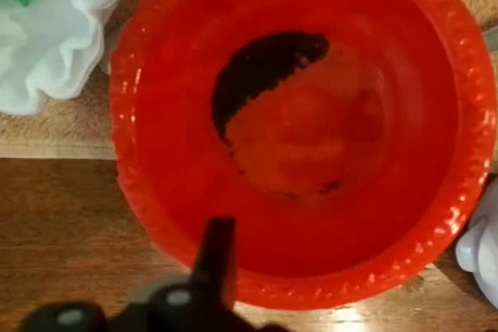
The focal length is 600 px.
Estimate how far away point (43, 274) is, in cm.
29.2
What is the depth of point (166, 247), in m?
0.239
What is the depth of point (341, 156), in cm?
27.8
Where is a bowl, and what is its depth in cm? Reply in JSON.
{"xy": [302, 221], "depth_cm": 26.7}
